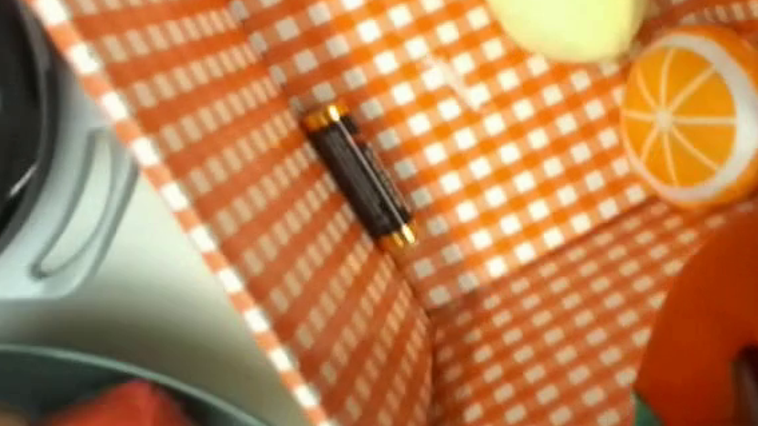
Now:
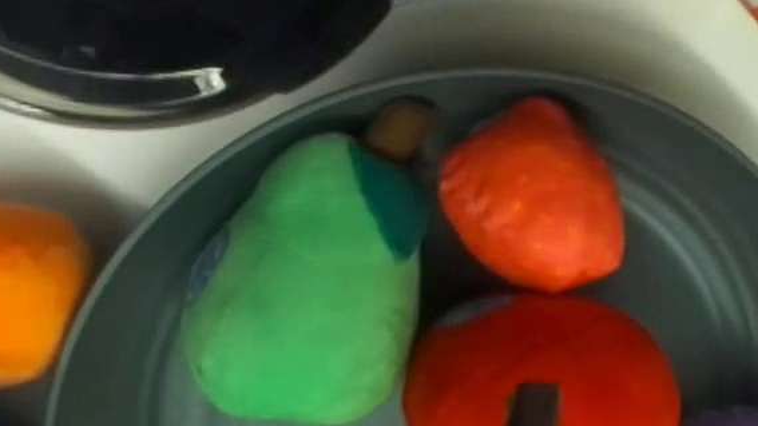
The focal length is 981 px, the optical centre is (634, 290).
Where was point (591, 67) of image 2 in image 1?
[252, 366]
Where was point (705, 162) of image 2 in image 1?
out of view
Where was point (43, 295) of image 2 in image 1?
out of view
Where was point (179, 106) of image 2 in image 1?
out of view
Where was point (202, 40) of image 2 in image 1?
out of view
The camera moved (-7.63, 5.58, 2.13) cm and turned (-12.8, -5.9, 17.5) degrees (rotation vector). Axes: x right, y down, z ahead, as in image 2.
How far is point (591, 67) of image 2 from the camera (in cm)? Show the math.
Same point in image 1: (252, 366)
Lens distortion: small
Corrected for the turn = (252, 366) rotated by (12.8, 5.9, -17.5) degrees = (370, 243)
Parallax in x = 370 − 591 = -221 px
Pixels from centre = 370 − 634 = -264 px
Depth = (focal length × move right − pixels from centre × move ahead) / parallax = (981 × (-7.63) − (-264) × 2.13) / (-221) = (-7485.03 − (-562.32)) / (-221) = -6922.71 / (-221) = 31.3 cm
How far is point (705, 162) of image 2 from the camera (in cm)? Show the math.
Same point in image 1: out of view, so can't triangulate
Estimated depth ≈ 30.6 cm
